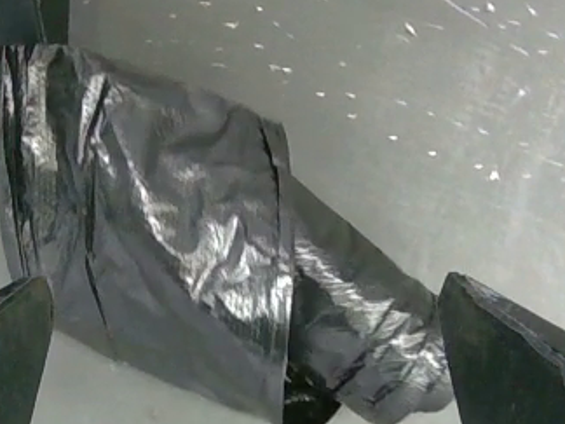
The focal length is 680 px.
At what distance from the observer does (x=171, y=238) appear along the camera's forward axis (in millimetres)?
174

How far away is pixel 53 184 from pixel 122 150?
2.1 cm

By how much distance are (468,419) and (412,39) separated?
139 mm

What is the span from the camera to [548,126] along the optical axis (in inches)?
9.22

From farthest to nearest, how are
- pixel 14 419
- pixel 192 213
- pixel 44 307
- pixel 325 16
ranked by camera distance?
1. pixel 325 16
2. pixel 192 213
3. pixel 44 307
4. pixel 14 419

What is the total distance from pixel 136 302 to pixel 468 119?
0.417ft

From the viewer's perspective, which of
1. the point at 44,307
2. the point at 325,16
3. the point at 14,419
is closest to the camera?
the point at 14,419

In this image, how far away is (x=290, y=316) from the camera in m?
0.180

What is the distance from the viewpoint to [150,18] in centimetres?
23.0

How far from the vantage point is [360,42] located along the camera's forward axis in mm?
232

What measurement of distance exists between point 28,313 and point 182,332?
0.183 feet

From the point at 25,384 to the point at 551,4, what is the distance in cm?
20.3

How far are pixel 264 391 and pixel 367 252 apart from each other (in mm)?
48

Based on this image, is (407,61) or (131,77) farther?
(407,61)

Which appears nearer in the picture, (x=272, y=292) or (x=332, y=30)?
(x=272, y=292)

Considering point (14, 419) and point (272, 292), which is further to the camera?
point (272, 292)

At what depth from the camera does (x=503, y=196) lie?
0.235 metres

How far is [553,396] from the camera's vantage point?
0.098 meters

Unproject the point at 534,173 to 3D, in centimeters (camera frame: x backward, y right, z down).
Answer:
(-23.5, 8.4, -1.3)

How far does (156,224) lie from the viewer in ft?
0.570

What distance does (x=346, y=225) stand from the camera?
19.7 centimetres

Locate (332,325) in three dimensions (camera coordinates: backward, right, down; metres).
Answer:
(-0.188, 0.013, 0.031)

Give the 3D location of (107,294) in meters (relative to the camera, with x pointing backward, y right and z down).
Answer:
(-0.182, -0.047, 0.022)
